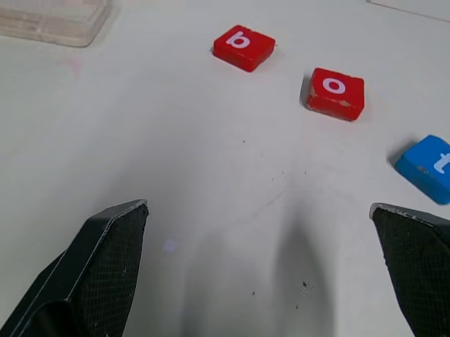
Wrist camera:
Can I get the width of the red block at (241, 47), in cm? Number only.
3.2
Now determine: the blue block at (435, 166) or the red block at (241, 47), which is farther from the camera?
red block
